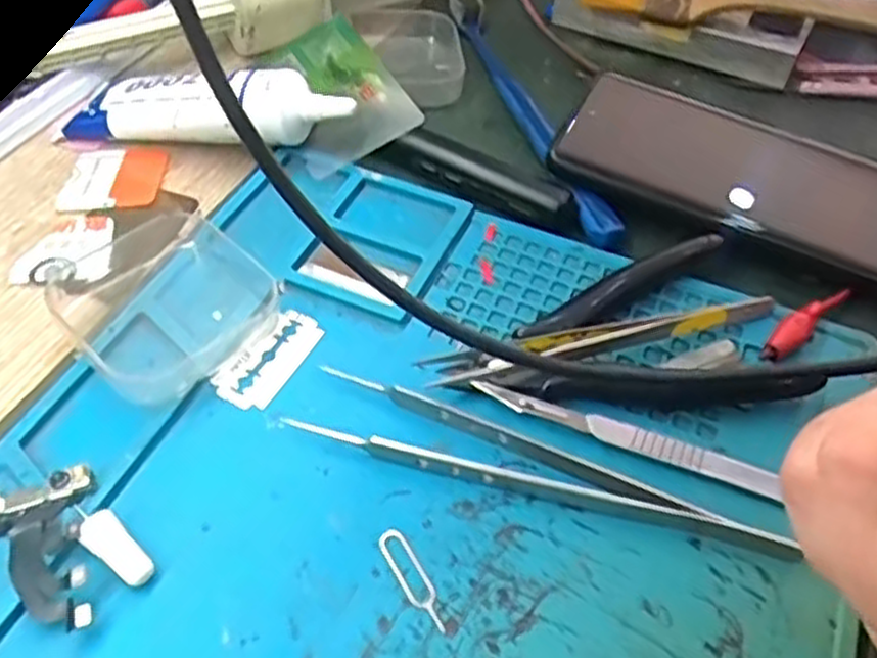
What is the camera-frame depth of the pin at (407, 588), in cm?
22.6
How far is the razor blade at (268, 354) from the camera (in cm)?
27.5
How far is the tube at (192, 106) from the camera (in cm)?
33.8
